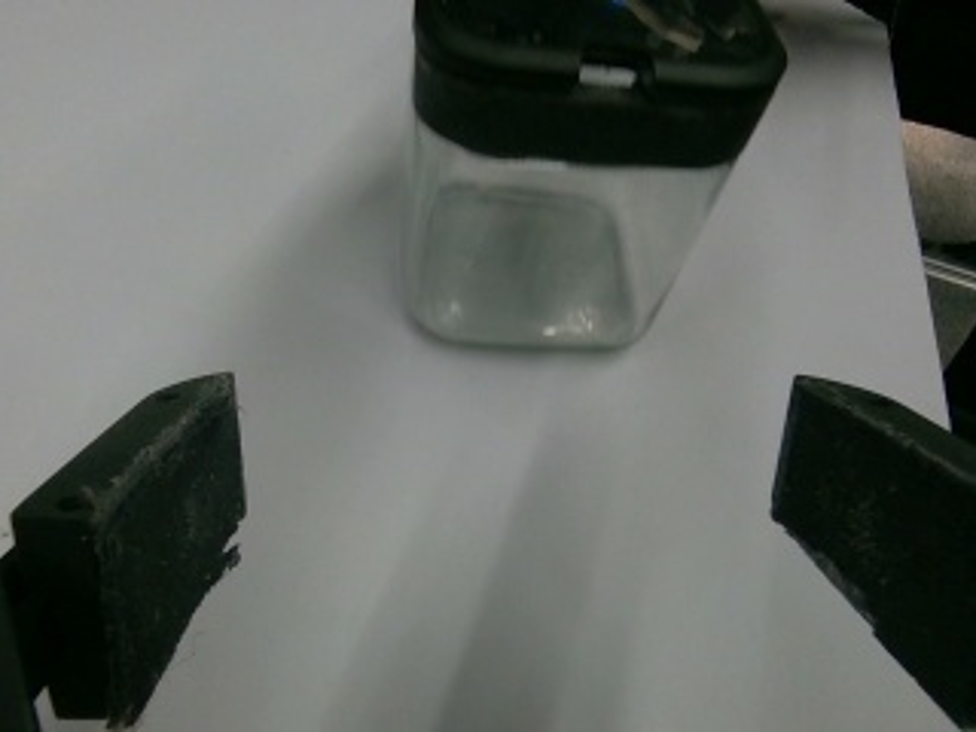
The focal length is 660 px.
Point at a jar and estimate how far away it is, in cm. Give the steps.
Position in the image: (568, 184)
Edge pixels: (407, 175), (727, 175)
Size in the image = 727 - 407 = 320 px
True size ≈ 7.0 cm
Distance = focal length · true size / size in the image = 660 · 7.0 / 320 = 14.4 cm
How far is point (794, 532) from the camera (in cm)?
9.3
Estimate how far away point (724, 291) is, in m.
0.21
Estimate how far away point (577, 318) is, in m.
0.18
